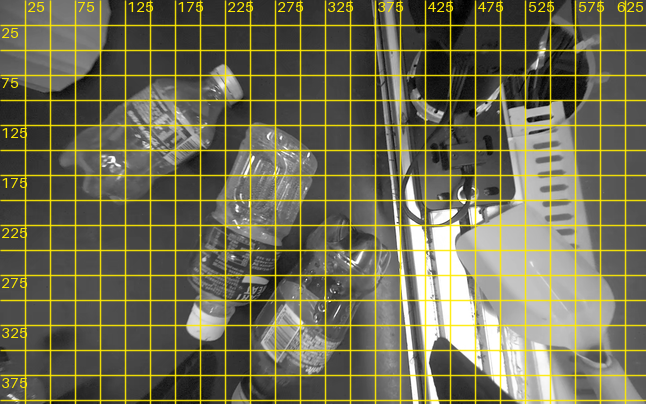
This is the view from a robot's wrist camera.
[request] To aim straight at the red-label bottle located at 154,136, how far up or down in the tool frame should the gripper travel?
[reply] Moving 59 mm up aligns it.
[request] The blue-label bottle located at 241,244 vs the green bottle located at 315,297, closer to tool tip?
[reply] It's the green bottle that's closer.
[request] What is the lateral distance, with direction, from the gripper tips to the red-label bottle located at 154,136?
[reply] Best guess: 137 mm to the left.
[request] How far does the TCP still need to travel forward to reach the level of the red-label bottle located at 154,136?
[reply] Roughly 135 mm ahead of the tips.
